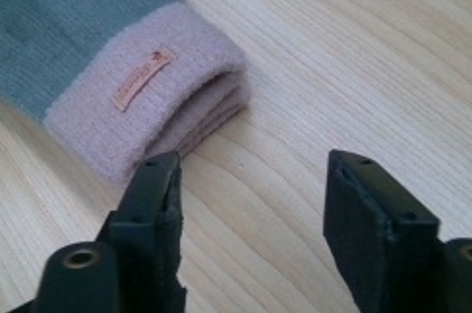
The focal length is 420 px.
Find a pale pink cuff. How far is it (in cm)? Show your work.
Position in the image: (194, 91)
Endpoints: (85, 163), (218, 31)
Span in pixels = sqrt((218 - 85)^2 + (163 - 31)^2) = 187 px
Physical span ≈ 7.8 cm
Distance from the camera = focal length * physical span / span in pixels = 420 * 7.8 / 187 = 17.5 cm
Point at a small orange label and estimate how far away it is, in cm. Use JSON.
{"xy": [163, 55], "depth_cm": 17.3}
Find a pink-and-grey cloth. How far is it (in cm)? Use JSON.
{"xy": [97, 53], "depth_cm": 18.7}
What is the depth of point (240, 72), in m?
0.18
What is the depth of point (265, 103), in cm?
20.4
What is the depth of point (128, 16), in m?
0.21
